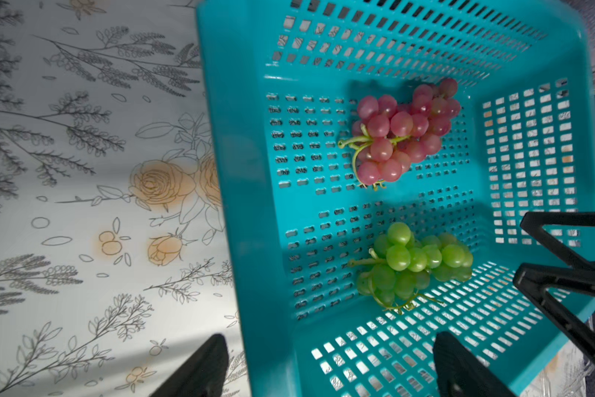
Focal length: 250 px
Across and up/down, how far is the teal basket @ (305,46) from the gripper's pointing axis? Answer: 1.5cm left; 10.0cm up
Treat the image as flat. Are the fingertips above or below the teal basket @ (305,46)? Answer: below
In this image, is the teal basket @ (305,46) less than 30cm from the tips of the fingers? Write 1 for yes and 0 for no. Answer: 1
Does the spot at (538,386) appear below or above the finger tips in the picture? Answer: below
